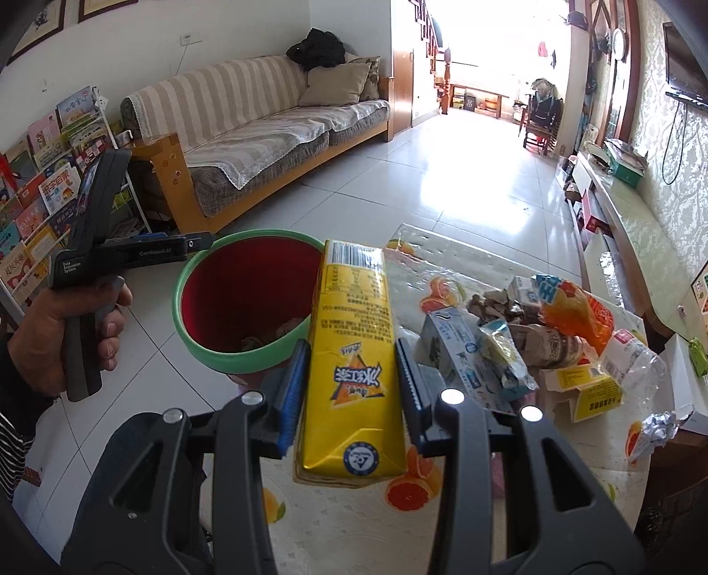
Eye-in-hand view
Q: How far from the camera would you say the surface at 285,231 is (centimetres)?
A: approx. 42.3cm
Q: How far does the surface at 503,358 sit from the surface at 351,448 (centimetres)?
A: approx. 18.6cm
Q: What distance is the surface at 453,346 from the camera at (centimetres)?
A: approx. 24.8cm
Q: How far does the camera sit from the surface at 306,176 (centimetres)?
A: approx. 163.0cm
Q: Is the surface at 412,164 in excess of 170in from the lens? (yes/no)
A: no
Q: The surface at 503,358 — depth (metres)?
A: approx. 0.205m
